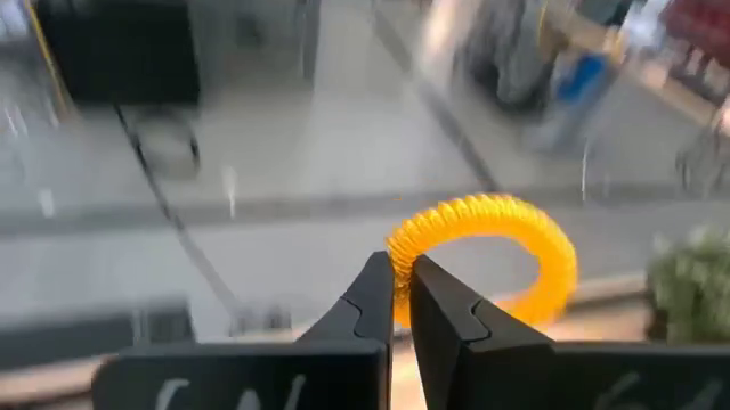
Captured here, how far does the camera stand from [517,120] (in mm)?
2931

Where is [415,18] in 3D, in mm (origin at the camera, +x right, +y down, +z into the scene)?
(490, -1951, 3778)

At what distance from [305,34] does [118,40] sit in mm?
1074

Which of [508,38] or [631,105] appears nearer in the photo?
[508,38]

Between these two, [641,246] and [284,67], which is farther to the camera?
[284,67]

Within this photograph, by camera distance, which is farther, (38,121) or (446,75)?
(446,75)

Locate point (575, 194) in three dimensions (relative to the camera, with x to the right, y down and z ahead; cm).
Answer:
(132.9, -9.1, 235.4)

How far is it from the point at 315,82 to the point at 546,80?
171.1 centimetres

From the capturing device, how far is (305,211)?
180.4cm

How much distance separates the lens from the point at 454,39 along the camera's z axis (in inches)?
144.48

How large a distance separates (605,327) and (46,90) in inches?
105.89

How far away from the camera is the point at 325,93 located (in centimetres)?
263.8

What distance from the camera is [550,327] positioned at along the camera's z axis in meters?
0.552

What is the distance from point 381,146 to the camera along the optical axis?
2318 mm

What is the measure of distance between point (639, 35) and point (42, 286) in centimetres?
325.2

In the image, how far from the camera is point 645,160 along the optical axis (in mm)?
2855

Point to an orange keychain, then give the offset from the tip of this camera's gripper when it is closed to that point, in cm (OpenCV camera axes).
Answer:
[485,256], offset (56.6, 21.9, 170.3)

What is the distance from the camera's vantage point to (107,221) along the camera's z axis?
156.1 cm
